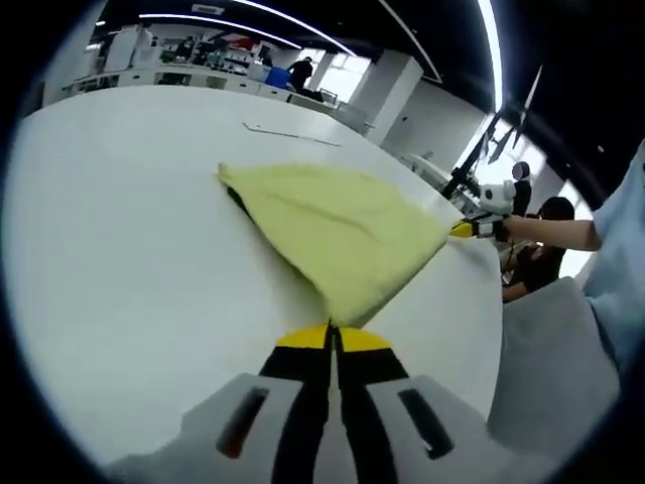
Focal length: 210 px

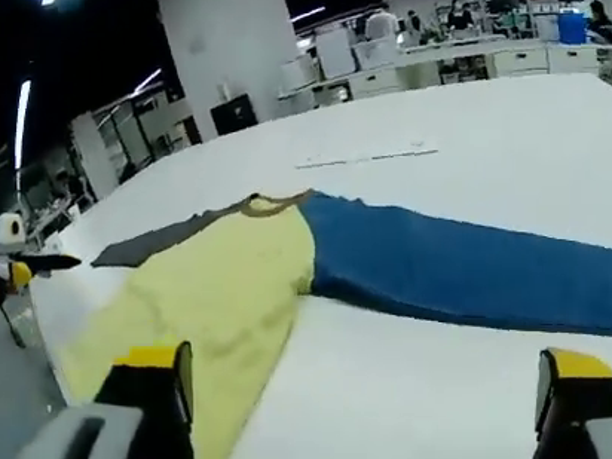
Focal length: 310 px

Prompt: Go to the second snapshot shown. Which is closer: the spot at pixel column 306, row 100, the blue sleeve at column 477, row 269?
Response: the blue sleeve at column 477, row 269

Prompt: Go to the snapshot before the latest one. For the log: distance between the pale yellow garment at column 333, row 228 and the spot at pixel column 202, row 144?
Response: 0.226 meters

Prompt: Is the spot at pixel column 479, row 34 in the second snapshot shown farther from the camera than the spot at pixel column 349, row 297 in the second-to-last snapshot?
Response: yep

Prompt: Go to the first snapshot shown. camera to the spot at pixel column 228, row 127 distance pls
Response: 0.332 meters

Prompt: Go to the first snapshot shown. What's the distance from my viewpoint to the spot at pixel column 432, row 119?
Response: 3.906 meters

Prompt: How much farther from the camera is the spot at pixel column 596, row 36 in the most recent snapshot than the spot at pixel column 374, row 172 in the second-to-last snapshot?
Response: 0.631 meters

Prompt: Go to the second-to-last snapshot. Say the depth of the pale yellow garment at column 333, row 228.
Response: 0.207 meters

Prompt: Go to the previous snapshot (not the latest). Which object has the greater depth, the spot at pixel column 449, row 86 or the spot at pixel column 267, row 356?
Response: the spot at pixel column 449, row 86

